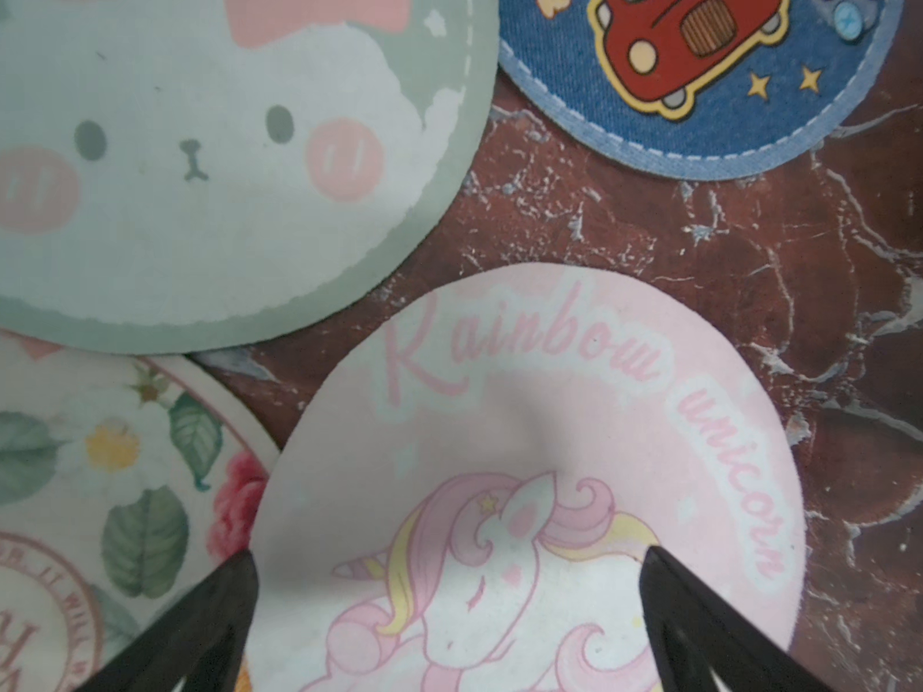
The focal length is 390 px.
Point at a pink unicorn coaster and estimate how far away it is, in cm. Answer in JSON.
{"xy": [547, 426], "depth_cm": 12.1}
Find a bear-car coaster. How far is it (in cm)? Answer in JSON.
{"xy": [700, 90], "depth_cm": 12.8}
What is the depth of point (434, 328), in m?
0.114
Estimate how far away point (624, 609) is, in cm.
12.5
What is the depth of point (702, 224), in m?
0.131
